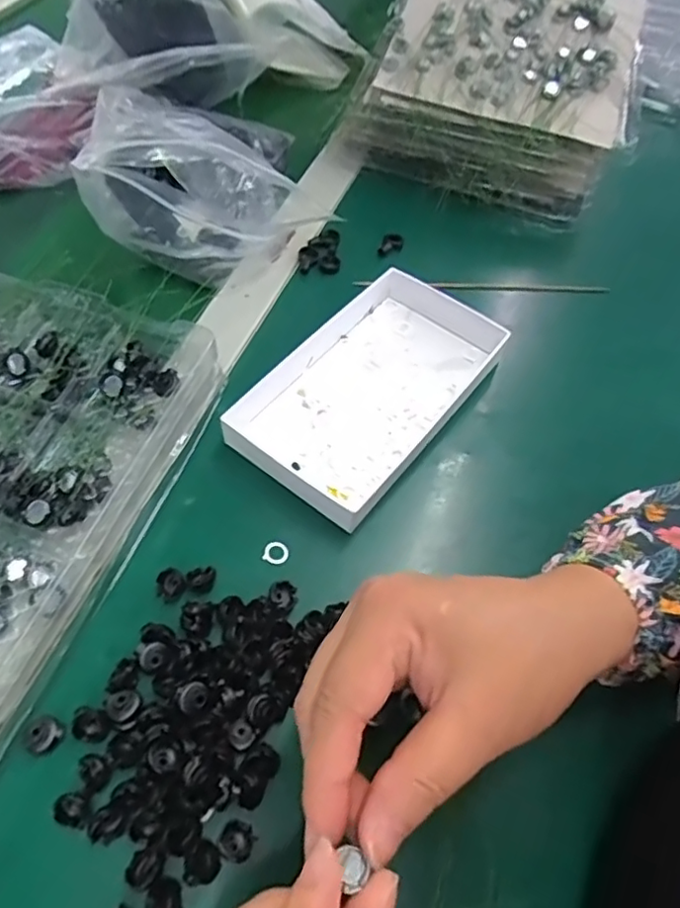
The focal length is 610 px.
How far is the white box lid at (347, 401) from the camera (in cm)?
39.3
